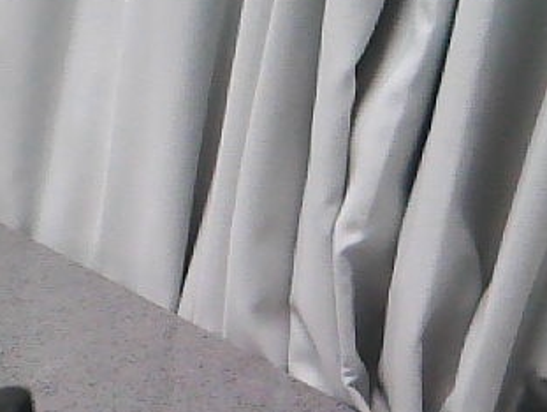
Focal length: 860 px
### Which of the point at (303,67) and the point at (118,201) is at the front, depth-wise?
point at (303,67)

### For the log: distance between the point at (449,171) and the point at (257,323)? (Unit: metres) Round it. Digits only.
0.22

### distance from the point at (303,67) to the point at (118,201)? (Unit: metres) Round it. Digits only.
0.23

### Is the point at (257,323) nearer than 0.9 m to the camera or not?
Yes

